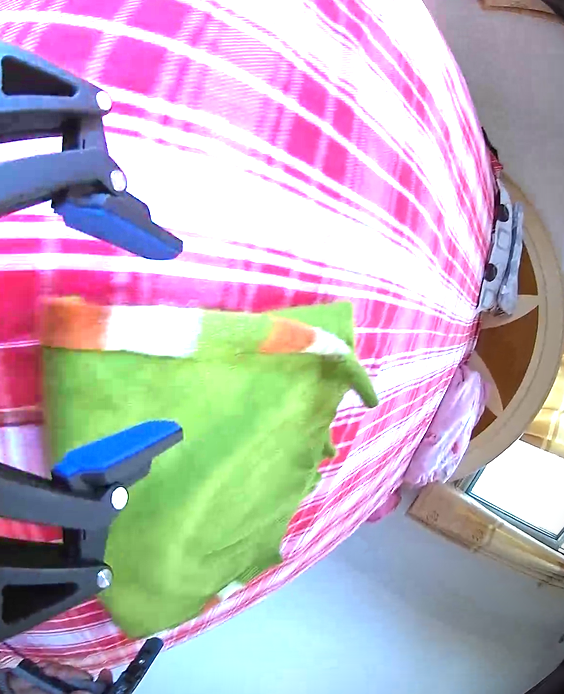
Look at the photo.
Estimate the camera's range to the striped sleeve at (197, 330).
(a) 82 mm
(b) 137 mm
b
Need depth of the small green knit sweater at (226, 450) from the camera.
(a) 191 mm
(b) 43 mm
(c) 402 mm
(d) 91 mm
a
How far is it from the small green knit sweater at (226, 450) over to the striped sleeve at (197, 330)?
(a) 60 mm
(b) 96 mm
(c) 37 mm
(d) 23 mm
b
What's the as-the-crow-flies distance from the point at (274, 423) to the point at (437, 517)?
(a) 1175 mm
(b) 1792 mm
b
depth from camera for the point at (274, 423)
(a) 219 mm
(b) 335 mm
a
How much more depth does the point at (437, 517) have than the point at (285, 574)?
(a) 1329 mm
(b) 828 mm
b
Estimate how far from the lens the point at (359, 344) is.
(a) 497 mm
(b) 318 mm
b
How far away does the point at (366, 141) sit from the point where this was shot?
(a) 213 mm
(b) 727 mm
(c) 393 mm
a
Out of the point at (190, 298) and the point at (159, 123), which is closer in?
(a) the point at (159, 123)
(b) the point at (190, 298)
a
